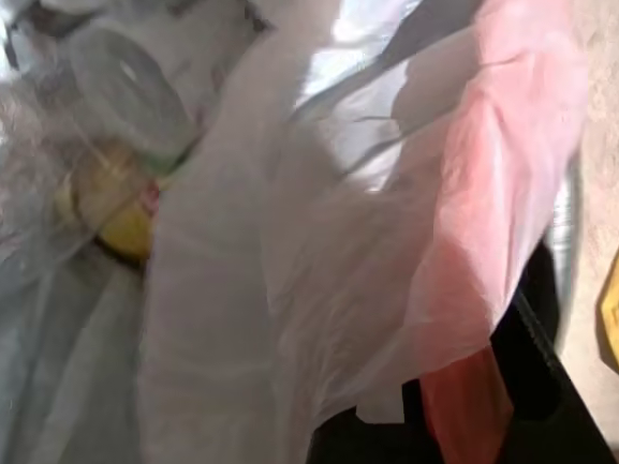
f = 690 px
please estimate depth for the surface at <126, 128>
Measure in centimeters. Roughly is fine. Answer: It's 24 centimeters away.
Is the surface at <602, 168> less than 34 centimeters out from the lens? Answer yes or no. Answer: no
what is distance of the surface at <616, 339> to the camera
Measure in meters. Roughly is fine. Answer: About 0.53 meters from the camera.
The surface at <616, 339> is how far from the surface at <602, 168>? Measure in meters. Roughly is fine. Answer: Close to 0.14 meters.
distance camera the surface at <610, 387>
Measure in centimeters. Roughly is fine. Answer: Around 56 centimeters.
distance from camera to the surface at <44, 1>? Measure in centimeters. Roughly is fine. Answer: I'd say 23 centimeters.
